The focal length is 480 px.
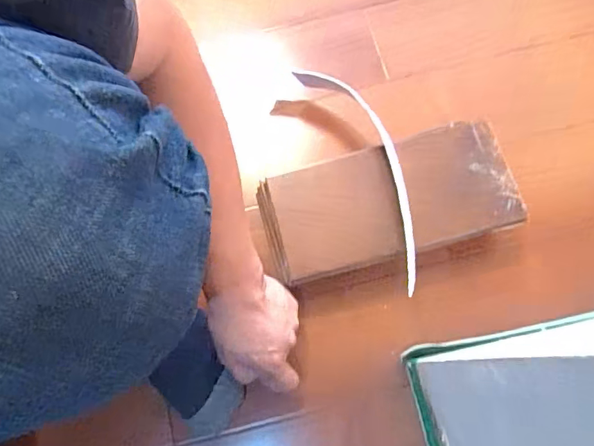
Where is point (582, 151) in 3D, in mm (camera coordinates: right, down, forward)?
(365, -91, 616)

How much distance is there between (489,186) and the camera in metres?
0.547

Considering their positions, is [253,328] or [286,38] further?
[286,38]

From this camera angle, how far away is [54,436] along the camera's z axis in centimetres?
52.0

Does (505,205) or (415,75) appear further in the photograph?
(415,75)

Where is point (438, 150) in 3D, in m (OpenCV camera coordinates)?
(0.166, -0.085, 0.563)

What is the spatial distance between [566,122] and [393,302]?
0.330m

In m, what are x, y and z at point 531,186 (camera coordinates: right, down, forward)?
(0.301, -0.047, 0.620)

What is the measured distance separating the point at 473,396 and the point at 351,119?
0.386m

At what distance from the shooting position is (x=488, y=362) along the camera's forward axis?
602mm

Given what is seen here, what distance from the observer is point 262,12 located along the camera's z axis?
71.0 cm

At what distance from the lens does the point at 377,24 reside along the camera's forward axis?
685mm

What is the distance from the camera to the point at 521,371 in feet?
1.948

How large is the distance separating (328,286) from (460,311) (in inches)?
6.42

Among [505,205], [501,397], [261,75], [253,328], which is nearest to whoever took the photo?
[253,328]

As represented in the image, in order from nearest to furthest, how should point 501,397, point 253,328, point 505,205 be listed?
point 253,328
point 505,205
point 501,397

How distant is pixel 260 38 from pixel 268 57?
0.031 m

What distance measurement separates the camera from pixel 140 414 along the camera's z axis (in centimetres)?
53.6

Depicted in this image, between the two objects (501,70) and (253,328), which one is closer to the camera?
(253,328)

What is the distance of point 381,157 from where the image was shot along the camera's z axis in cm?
56.3

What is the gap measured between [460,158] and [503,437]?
341mm

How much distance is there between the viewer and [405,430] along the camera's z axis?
1.755 ft

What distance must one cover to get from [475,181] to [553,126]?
0.169 m
